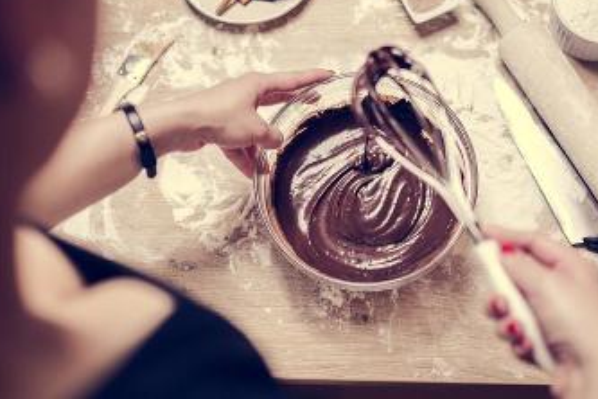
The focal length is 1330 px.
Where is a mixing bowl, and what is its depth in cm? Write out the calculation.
Pixel: (342, 99)
Endpoints: (259, 211), (460, 123)
Size in the image = √((460 − 259)² + (211 − 123)²) = 219 px
Actual size ≈ 20.3 cm
Distance from the camera = focal length × actual size / size in the image = 1330 × 20.3 / 219 = 123.3 cm
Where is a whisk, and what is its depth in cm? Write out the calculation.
Pixel: (435, 166)
Endpoints: (370, 54), (550, 371)
Size in the image = √((550 − 370)² + (371 − 54)²) = 365 px
Actual size ≈ 31.5 cm
Distance from the camera = focal length × actual size / size in the image = 1330 × 31.5 / 365 = 114.8 cm
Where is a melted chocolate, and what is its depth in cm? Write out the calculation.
Pixel: (356, 202)
Endpoints: (290, 141), (424, 263)
Size in the image = √((424 − 290)² + (263 − 141)²) = 181 px
Actual size ≈ 16.3 cm
Distance from the camera = focal length × actual size / size in the image = 1330 × 16.3 / 181 = 119.8 cm
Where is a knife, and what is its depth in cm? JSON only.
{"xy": [588, 221], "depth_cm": 118.6}
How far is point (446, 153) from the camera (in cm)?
118.8
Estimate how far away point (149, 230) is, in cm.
122.1
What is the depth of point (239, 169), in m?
1.22
